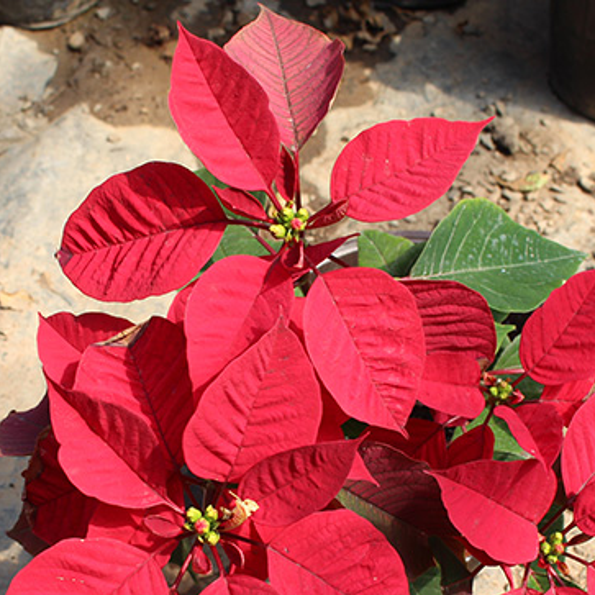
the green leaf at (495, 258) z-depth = 72.8 centimeters
